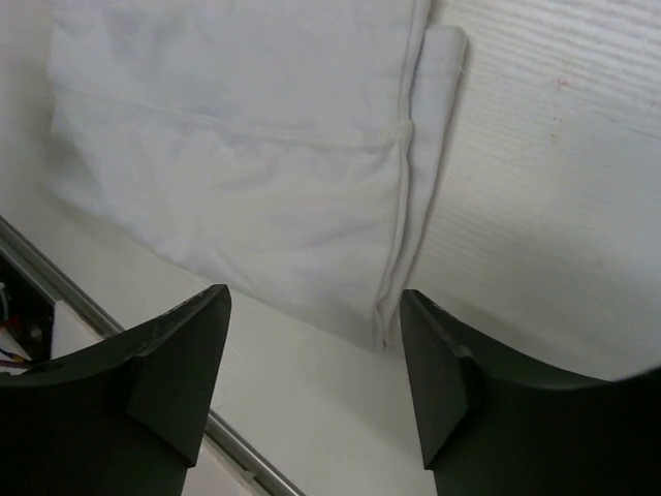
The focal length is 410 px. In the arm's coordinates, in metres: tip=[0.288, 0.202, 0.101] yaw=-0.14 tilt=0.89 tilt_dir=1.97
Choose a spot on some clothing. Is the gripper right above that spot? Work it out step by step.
Clothing: at (258, 155)
Going straight down, the gripper lands at: (401, 262)
Offset right in the image: about -0.095 m
Offset up in the image: about 0.059 m
Image right, in the arm's axes = (cos(yaw), sin(yaw)) = (cos(-0.14), sin(-0.14)) = (0.990, -0.140)
Image up, in the arm's axes = (-sin(yaw), cos(yaw)) = (0.140, 0.990)
Move = offset right * image right + offset up * image up = -0.095 * (0.990, -0.140) + 0.059 * (0.140, 0.990) = (-0.086, 0.072) m
Target = tip + move = (0.288, 0.202) + (-0.086, 0.072) = (0.202, 0.274) m
Length of the move = sqrt((-0.086)^2 + 0.072^2) = 0.112 m
Lined up (within 0.02 m)? 0.112 >= 0.02, so no
